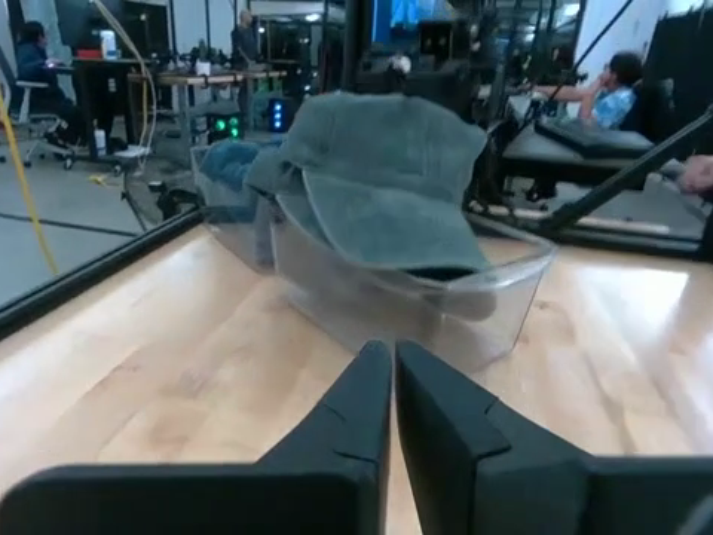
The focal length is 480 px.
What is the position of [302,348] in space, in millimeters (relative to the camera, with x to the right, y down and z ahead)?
(-47, 70, 414)

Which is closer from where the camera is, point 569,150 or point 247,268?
point 247,268

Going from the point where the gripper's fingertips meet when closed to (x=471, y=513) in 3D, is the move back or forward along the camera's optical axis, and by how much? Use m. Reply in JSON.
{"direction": "back", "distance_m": 0.052}

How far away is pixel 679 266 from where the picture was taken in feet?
2.15

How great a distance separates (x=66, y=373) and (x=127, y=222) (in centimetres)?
315.1

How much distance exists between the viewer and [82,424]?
31.2 centimetres

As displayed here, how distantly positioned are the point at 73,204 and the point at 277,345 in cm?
366.9

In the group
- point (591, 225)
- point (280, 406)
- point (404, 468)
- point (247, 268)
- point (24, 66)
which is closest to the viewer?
point (404, 468)

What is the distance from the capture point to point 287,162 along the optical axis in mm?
416

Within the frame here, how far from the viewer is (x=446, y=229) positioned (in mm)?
359

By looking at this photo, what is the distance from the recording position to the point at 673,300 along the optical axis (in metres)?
0.55

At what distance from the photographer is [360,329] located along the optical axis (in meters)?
0.41

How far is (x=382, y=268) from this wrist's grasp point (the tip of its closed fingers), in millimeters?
237

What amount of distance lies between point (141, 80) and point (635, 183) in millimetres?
4717

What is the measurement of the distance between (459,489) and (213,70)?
5588 millimetres

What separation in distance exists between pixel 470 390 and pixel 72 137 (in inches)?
209.39

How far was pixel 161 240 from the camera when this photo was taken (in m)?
0.62

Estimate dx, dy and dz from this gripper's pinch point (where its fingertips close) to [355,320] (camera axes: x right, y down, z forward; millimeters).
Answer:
(-7, 26, 309)

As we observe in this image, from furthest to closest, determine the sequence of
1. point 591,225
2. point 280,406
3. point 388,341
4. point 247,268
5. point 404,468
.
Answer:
point 591,225 > point 247,268 > point 388,341 > point 280,406 > point 404,468

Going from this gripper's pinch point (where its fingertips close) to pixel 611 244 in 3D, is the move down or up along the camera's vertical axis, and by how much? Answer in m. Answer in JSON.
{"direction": "up", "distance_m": 0.054}

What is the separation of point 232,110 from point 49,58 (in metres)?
1.77

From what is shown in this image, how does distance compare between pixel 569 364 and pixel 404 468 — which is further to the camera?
pixel 569 364

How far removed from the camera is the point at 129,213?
3.35m

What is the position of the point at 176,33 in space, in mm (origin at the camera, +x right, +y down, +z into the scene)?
(-1791, -2316, 4687)

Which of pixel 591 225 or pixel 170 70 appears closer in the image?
pixel 591 225

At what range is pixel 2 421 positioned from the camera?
30.9 cm

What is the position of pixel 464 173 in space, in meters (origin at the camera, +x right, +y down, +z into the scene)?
(0.085, -0.075, 0.385)
